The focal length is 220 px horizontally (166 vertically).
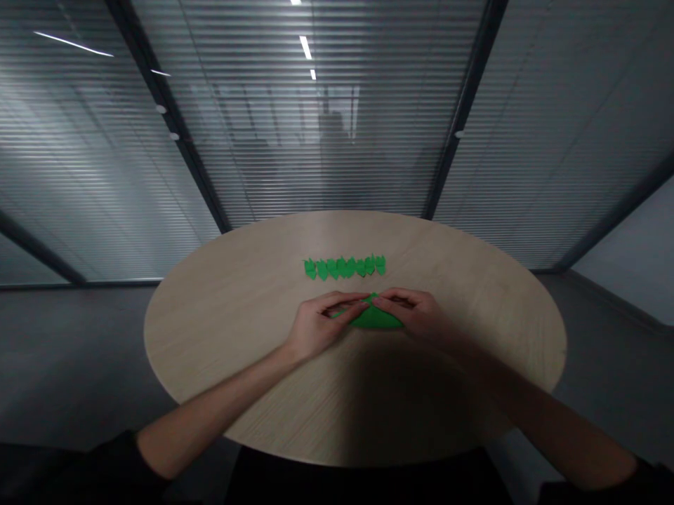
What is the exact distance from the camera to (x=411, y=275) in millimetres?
509

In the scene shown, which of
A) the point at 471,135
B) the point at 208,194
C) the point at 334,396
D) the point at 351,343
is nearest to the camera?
the point at 334,396

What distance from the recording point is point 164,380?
11.74 inches

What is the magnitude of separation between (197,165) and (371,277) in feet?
3.377

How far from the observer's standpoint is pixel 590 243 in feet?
4.623

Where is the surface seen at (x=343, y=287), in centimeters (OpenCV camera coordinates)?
(1.4, 10.1, 47.7)

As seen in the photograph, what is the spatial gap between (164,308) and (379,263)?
17.85 inches

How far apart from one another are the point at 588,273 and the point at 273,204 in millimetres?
2319

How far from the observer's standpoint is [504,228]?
131.2cm

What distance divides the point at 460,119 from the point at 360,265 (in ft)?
2.988

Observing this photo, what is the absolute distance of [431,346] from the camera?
33.2 centimetres

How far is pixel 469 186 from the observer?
1089 mm

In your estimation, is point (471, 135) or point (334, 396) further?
point (471, 135)

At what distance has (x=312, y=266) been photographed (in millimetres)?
516

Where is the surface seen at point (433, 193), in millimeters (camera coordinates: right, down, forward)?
(481, -387, 1082)

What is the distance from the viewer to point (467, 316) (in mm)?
400

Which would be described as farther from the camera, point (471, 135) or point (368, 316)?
point (471, 135)

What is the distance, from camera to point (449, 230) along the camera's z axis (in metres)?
0.733

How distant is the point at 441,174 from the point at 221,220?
113.9 centimetres

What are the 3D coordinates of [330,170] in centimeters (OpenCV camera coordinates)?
(-6.0, -97.1, 196.6)

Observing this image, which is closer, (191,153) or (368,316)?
(368,316)

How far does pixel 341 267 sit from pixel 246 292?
21.7 cm

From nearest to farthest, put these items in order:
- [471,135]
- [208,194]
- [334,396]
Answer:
1. [334,396]
2. [471,135]
3. [208,194]
